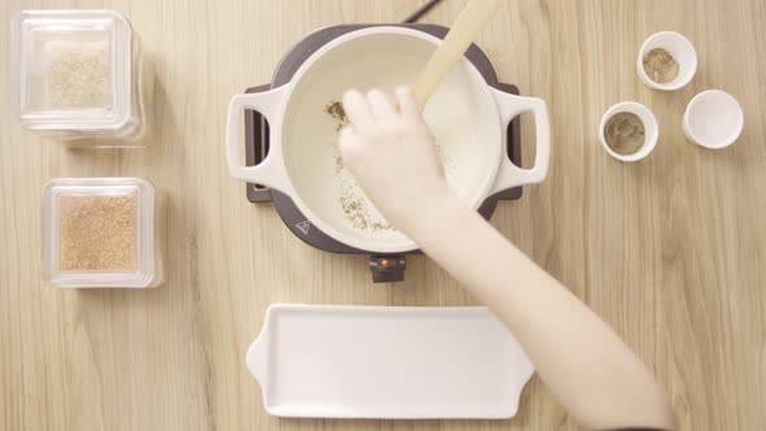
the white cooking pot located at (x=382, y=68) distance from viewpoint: 79cm
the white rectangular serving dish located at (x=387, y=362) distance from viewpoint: 82cm
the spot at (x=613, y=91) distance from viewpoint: 84cm
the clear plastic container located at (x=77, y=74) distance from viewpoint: 76cm
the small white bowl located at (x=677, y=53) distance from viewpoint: 83cm
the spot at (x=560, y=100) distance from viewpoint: 83cm
